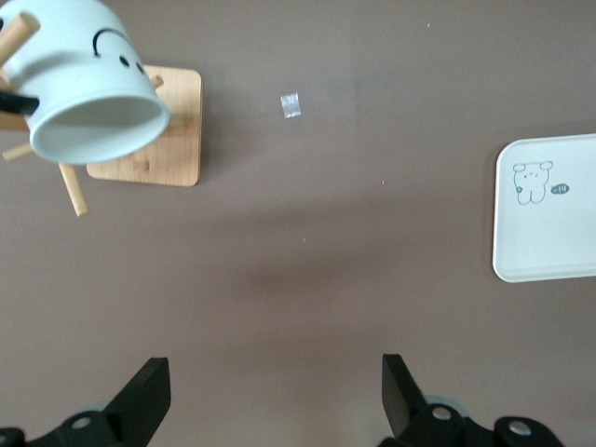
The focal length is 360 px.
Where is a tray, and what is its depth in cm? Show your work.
Position in the image: (545, 195)
Opposite edges: (544, 138), (544, 279)
Size in the image = 279 − 138 = 141 px
Actual size ≈ 22.1 cm
Distance from the camera = focal length × actual size / size in the image = 360 × 22.1 / 141 = 56.4 cm
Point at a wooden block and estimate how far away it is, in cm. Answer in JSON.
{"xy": [170, 160], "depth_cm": 52.4}
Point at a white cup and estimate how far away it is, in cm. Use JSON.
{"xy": [88, 88], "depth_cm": 22.7}
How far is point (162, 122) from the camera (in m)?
0.30
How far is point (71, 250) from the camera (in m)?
0.56
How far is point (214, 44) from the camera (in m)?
0.50
